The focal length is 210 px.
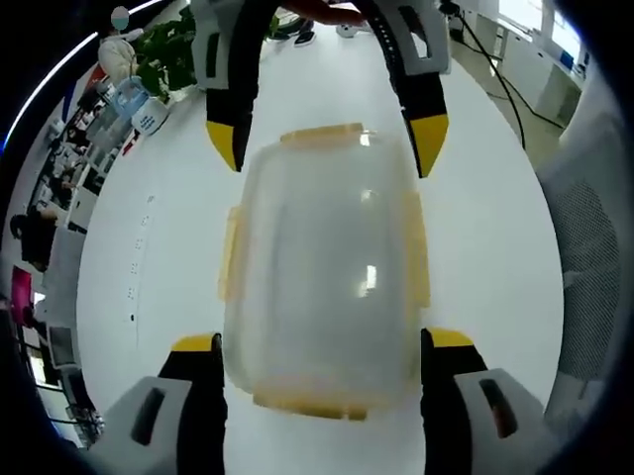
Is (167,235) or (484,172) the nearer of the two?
(484,172)

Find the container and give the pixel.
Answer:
(319, 267)

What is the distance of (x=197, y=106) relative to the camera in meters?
0.368

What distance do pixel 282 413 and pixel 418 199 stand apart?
0.236 metres

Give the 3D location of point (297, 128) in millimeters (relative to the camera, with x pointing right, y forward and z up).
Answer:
(-31, 244, 141)

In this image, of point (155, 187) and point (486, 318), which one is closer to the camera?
point (486, 318)

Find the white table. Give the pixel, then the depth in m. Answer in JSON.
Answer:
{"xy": [485, 228], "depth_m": 0.156}

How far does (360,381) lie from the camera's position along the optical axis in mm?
156

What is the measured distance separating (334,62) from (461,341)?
0.450m

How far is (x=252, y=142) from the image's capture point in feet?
0.835

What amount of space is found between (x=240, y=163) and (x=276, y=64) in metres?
0.400

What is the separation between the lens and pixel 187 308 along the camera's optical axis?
0.637 ft

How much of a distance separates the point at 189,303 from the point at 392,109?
344 mm

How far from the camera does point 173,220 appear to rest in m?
0.245

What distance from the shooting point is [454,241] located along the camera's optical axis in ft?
0.525

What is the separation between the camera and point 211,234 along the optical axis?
0.218 meters

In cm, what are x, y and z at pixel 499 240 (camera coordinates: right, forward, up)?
(17.2, 14.8, -0.3)

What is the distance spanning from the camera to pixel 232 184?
0.773 feet

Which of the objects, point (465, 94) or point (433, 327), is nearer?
point (433, 327)
